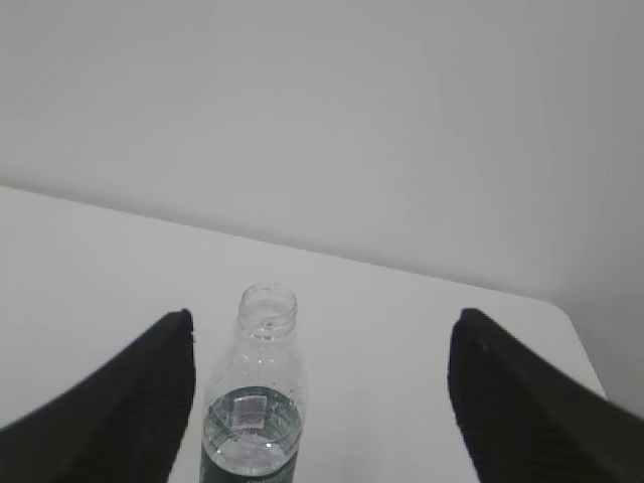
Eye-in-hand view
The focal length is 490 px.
[request] Along the viewing direction, how far away is the point at column 140, row 316? No need to be exact. Write numbers in words.
[reply] Forty-six centimetres.
[request] Guess how far the point at column 92, row 35 is from the lens. No need to be exact. Write numbers in words.
[reply] Fifty-one centimetres.
[request] In this picture, how far from the camera is the point at column 313, row 76? No need to be exact. Write numbers in words.
[reply] Fifty centimetres.
[request] the depth at the point at column 607, row 235? No need to be exact. Write numbers in words.
[reply] Fifty-four centimetres.
